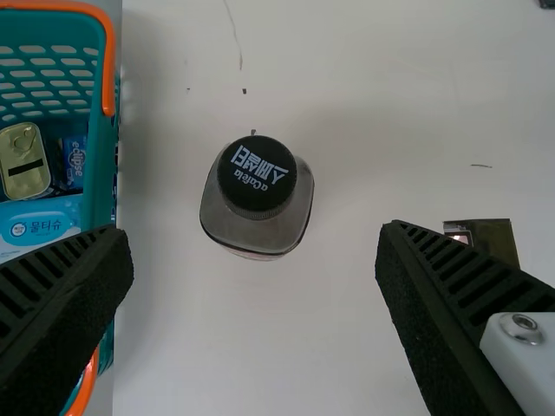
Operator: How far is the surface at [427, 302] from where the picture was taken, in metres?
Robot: 0.079 m.
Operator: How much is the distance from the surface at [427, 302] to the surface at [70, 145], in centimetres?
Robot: 50.3 cm.
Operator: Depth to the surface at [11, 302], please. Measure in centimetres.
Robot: 7.7 cm.
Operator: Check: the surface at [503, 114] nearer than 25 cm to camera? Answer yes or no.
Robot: No.
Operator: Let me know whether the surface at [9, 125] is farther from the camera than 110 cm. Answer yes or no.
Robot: No.
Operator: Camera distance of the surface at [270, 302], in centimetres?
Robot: 30.8 cm.
